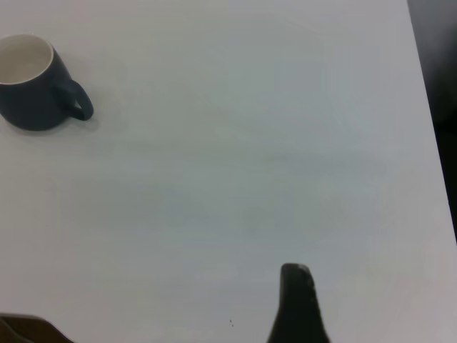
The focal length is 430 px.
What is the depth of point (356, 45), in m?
0.639
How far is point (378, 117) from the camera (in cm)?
57.7
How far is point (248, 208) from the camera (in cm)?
51.2
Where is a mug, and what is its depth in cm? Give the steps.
Pixel: (40, 96)
Opposite edges: (46, 41), (46, 128)
Apparent size = 128 - 41 = 87 px
Real size ≈ 11.0 cm
Depth = focal length · real size / apparent size = 430 · 11.0 / 87 = 54.4 cm
